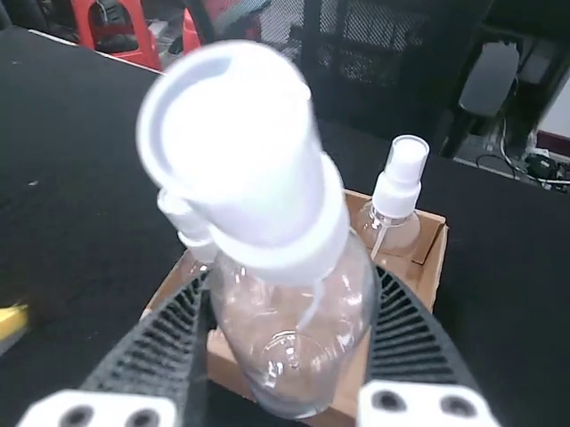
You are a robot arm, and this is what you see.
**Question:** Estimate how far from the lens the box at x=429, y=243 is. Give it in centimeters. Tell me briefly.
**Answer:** That's 29.3 centimeters.

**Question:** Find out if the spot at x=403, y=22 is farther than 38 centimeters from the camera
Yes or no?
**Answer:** yes

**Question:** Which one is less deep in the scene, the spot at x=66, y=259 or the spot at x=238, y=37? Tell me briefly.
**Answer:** Should be the spot at x=66, y=259.

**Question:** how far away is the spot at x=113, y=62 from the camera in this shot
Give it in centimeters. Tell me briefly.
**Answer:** 50.6 centimeters, roughly.

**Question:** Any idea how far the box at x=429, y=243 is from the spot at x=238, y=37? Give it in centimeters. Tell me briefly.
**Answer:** They're about 48.1 centimeters apart.

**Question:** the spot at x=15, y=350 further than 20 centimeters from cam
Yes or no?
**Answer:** yes

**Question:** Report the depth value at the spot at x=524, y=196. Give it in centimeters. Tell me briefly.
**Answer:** It's 35.5 centimeters away.

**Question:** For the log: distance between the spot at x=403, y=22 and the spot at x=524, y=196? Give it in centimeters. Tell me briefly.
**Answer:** About 28.3 centimeters apart.

